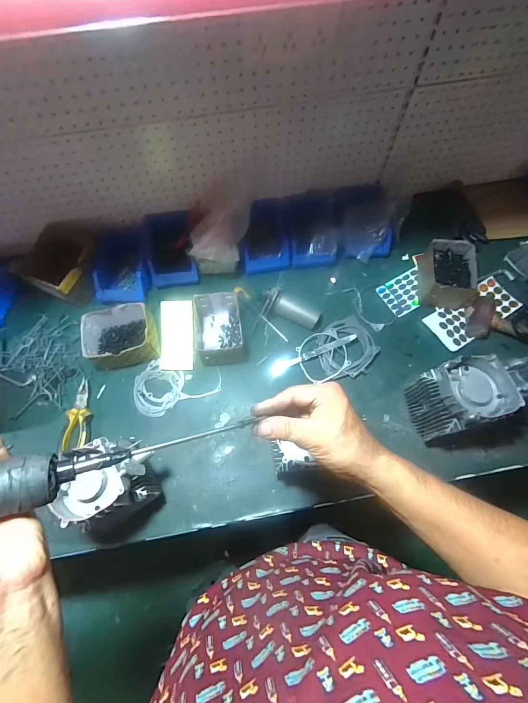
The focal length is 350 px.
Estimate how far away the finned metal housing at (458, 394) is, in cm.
70.4
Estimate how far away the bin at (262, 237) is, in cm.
92.3
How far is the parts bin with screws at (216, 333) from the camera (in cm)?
82.9
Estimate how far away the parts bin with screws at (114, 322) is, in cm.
80.9
